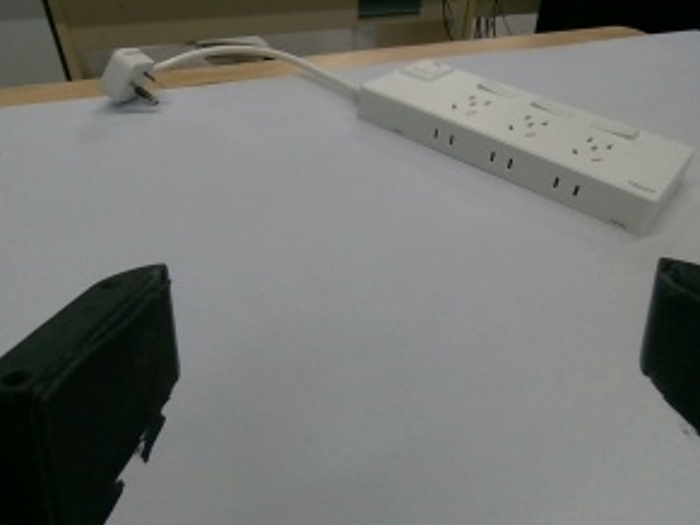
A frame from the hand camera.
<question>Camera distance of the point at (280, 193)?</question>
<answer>About 12.3 inches.</answer>
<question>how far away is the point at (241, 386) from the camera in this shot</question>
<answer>About 8.2 inches.</answer>
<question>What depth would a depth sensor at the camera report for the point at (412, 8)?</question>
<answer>About 62.8 inches.</answer>
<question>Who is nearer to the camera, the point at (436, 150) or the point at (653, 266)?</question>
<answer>The point at (653, 266).</answer>
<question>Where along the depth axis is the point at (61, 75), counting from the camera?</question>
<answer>About 50.9 inches.</answer>
